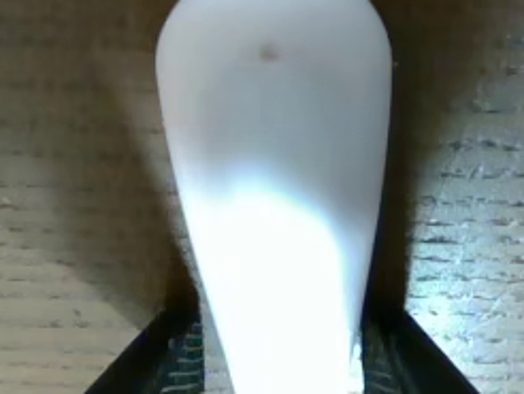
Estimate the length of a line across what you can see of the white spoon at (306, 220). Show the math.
Actual size ≈ 2.1 cm
Edges: (186, 220), (375, 220)
Size in pixels = 375 - 186 = 189 px
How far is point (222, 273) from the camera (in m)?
0.082
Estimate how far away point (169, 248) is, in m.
0.084
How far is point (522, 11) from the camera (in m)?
0.065
